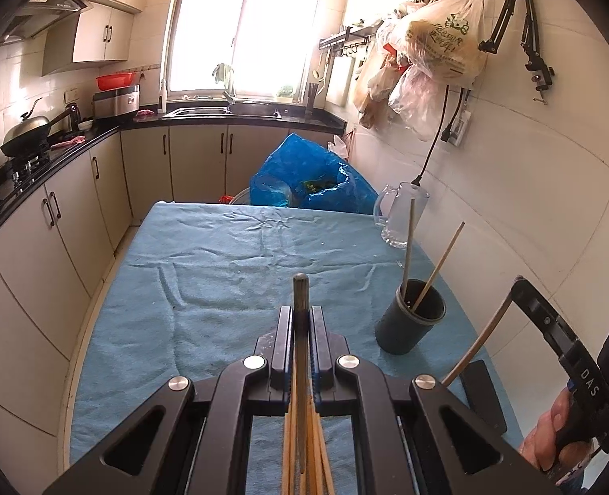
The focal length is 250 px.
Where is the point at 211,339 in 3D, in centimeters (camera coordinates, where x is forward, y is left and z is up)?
(31.9, 13.4, -13.2)

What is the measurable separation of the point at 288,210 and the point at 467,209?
0.499 m

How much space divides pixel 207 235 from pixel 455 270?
2.171 ft

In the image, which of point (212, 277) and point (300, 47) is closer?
point (212, 277)

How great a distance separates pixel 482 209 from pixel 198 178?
4.977 feet

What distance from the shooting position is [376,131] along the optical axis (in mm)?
1046

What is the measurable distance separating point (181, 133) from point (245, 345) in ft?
4.552

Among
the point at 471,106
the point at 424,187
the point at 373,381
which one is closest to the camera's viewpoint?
the point at 373,381

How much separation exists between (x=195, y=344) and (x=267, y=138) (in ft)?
4.382

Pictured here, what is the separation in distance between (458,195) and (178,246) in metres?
0.735

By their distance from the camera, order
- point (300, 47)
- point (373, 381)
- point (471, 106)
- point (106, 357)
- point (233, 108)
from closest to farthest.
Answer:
point (373, 381) < point (106, 357) < point (471, 106) < point (233, 108) < point (300, 47)

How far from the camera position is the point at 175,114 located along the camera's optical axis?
126.2 centimetres

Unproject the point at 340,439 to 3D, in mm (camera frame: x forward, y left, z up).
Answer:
(236, -46, -238)

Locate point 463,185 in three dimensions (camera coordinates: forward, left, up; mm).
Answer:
(581, -453, 176)

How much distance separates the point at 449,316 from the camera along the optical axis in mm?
437

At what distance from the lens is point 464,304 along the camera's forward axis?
56.9 cm

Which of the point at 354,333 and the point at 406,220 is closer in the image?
the point at 354,333

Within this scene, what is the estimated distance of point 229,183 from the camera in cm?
151.3

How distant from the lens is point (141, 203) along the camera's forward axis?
4.765 ft

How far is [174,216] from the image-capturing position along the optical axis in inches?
20.71

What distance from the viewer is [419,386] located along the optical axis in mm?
62

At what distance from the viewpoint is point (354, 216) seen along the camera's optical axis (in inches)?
26.79

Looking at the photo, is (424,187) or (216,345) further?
(424,187)
